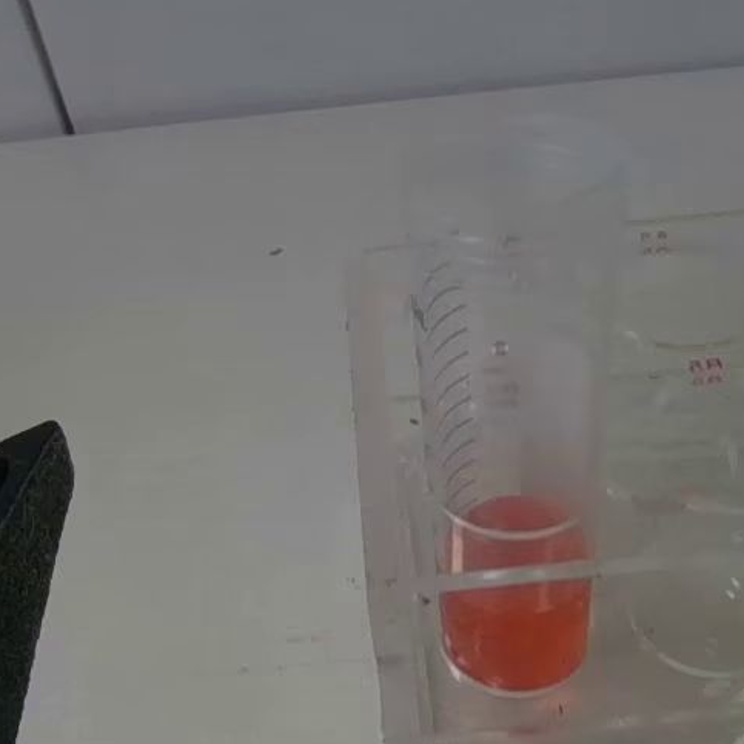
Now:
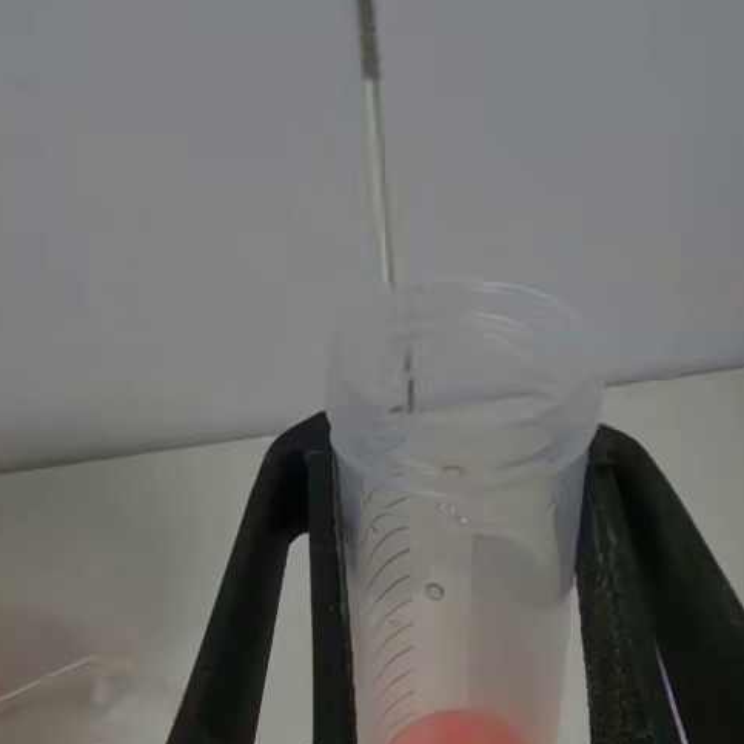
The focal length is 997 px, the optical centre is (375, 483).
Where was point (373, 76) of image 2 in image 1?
out of view
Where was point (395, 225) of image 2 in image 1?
out of view
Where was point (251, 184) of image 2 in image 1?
out of view
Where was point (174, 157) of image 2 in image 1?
out of view
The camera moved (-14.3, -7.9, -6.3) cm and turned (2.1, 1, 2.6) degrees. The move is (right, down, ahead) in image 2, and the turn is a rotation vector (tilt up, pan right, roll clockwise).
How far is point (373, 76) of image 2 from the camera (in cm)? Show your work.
Same point in image 1: out of view, so can't triangulate
Estimated depth ≈ 31.4 cm
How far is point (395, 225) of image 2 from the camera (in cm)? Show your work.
Same point in image 1: out of view, so can't triangulate
Estimated depth ≈ 35.9 cm
